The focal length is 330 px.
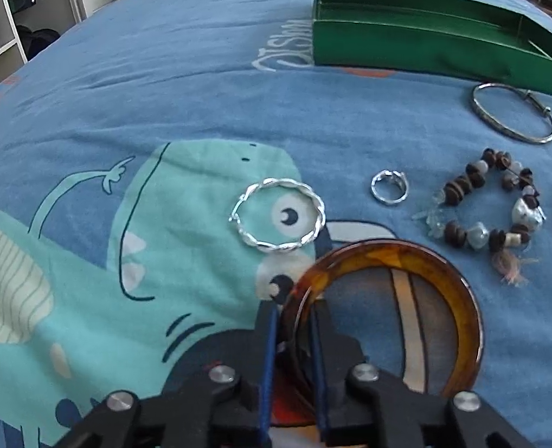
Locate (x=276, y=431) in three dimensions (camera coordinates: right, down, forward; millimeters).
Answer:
(-1, 67, 93)

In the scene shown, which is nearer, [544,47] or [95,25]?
[544,47]

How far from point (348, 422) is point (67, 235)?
0.162m

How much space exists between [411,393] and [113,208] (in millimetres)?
160

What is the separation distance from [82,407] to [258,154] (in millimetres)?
148

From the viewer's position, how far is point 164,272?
0.449ft

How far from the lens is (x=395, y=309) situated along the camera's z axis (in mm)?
118

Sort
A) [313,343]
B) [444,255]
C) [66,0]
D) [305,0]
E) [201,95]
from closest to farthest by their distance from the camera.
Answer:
[313,343] < [444,255] < [201,95] < [305,0] < [66,0]

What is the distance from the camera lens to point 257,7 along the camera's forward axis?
1.234 ft

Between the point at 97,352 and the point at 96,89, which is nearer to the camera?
the point at 97,352

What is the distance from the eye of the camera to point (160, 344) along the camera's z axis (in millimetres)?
117

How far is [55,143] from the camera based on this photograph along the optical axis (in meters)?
0.213

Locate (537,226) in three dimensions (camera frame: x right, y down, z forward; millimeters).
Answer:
(124, 1, 122)

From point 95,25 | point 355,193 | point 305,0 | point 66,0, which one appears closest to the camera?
point 355,193

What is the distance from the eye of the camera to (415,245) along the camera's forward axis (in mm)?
123

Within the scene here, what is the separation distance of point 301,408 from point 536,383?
0.299ft

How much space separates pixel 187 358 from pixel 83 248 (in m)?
0.083

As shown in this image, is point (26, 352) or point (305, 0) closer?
point (26, 352)

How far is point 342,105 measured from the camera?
19.5 cm

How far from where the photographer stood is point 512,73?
0.196m

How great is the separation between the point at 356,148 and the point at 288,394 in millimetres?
125

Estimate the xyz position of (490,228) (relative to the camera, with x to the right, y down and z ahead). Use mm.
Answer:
(99, 2, 131)

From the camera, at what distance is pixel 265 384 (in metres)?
0.077
